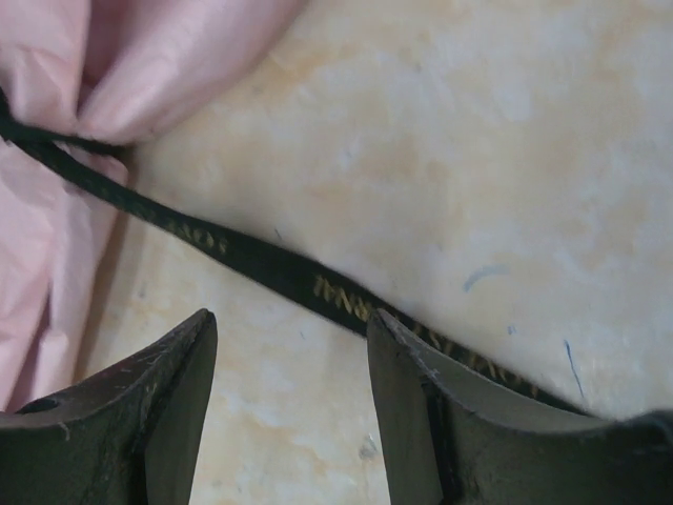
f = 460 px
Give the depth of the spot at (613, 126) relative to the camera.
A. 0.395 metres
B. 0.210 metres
B. 0.210 metres
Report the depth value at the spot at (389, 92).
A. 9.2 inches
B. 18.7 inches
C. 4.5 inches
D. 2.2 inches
A. 9.2 inches
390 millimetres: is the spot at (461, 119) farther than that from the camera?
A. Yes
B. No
B. No
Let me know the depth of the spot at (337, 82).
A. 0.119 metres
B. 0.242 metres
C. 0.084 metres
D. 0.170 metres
B. 0.242 metres
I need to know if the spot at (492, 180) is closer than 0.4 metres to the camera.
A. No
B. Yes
B. Yes
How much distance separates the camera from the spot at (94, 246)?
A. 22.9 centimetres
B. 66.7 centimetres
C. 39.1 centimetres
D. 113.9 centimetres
A. 22.9 centimetres
